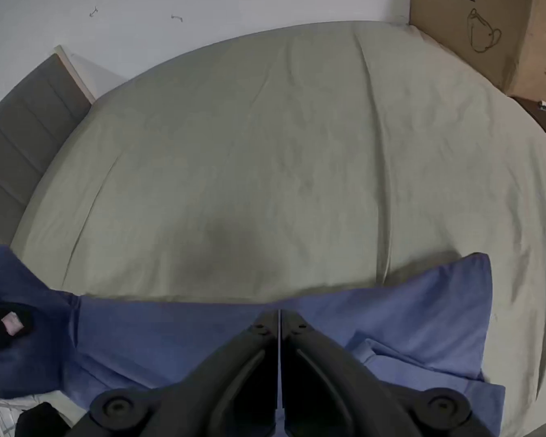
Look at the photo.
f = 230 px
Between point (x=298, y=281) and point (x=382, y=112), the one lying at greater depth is point (x=382, y=112).
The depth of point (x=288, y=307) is 19.8 cm.
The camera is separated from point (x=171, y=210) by 29.5 cm.
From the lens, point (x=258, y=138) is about 33.2 cm away.
